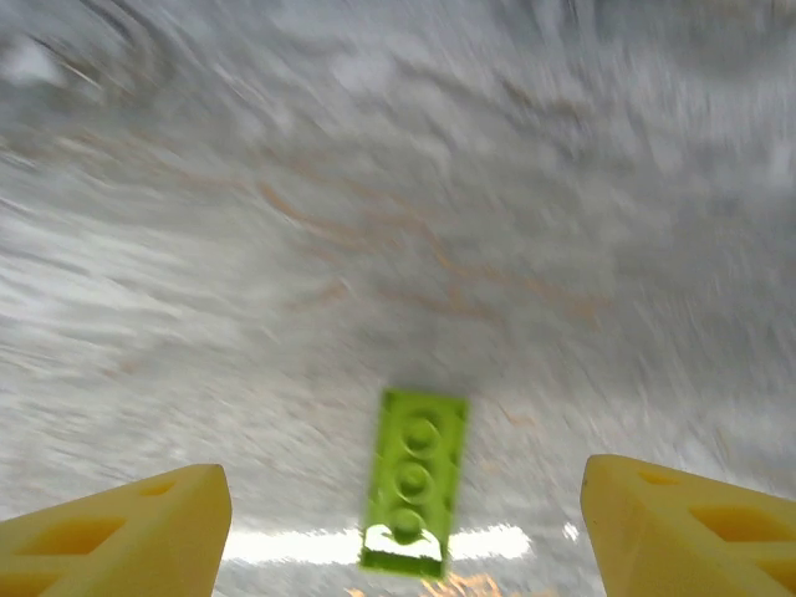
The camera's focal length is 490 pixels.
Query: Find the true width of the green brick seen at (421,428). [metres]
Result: 0.030 metres
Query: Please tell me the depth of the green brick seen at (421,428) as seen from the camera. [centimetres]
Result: 17.4 centimetres
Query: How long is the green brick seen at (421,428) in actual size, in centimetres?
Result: 6.3 centimetres
